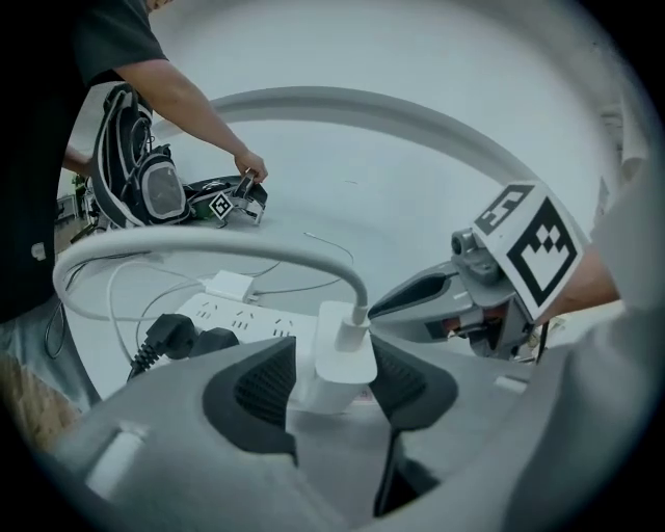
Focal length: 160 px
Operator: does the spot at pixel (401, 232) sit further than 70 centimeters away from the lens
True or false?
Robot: True
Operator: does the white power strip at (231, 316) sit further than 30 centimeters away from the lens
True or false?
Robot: False
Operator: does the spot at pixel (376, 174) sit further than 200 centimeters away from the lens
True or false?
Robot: False
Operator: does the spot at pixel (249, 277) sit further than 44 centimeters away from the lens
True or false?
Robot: False
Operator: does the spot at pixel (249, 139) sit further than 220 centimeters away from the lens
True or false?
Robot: False
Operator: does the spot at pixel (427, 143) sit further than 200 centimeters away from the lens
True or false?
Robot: False
